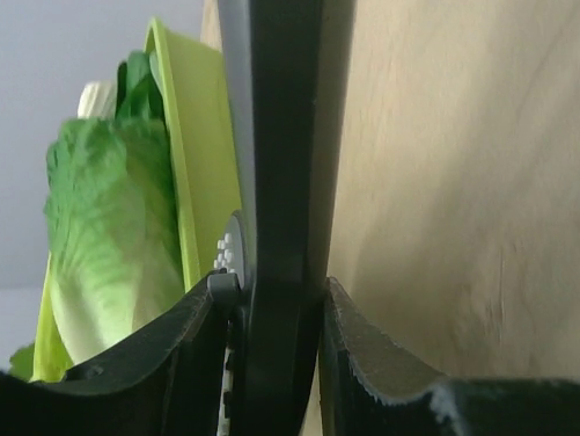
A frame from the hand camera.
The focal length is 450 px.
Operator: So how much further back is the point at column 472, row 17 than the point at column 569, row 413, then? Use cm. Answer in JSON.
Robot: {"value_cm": 13.2}
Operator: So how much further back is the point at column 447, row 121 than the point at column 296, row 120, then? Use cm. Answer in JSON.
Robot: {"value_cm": 9.4}
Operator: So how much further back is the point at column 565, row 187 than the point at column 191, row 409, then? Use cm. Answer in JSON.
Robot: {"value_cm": 5.4}
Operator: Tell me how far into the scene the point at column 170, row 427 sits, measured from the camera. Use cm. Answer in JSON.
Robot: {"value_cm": 6.4}
